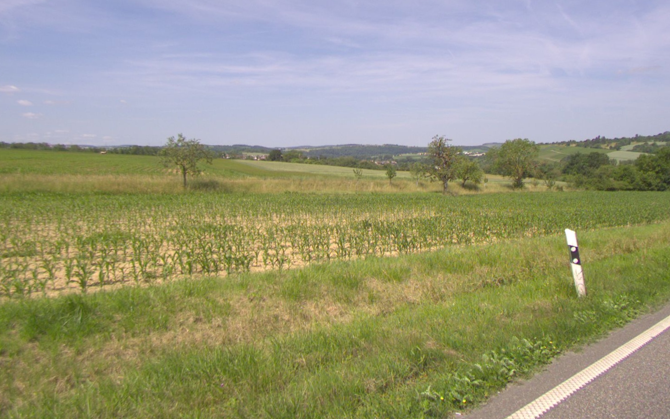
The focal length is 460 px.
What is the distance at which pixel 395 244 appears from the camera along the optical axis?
1275cm

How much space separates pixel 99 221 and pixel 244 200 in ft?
40.6

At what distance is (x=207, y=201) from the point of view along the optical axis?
2472 cm

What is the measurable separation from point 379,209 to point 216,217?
30.5ft

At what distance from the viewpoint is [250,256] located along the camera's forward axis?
10.0 m

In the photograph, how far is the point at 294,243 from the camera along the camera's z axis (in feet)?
41.0

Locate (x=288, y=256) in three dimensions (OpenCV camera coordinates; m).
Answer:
(-0.97, 0.92, 9.56)

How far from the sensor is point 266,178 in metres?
47.1

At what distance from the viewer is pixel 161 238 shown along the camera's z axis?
1092 cm

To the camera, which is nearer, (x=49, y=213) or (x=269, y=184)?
(x=49, y=213)

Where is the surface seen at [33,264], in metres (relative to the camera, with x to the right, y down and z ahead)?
(-5.73, 1.00, 8.75)

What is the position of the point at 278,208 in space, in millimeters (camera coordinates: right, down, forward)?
(-2767, -38, 22508)

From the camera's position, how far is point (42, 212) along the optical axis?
1662 centimetres

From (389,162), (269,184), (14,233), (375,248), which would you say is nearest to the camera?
(375,248)

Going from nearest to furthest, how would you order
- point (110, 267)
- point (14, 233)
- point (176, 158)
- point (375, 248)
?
point (110, 267) < point (375, 248) < point (14, 233) < point (176, 158)

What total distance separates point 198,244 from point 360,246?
172 inches

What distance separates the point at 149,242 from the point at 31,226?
18.9ft

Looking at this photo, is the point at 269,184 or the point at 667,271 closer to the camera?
the point at 667,271

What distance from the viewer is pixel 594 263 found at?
8925 millimetres

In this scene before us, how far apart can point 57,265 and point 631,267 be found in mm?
10683

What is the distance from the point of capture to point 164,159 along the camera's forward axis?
37369 millimetres

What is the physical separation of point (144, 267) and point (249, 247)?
2.95 m

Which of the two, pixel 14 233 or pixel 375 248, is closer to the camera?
pixel 375 248
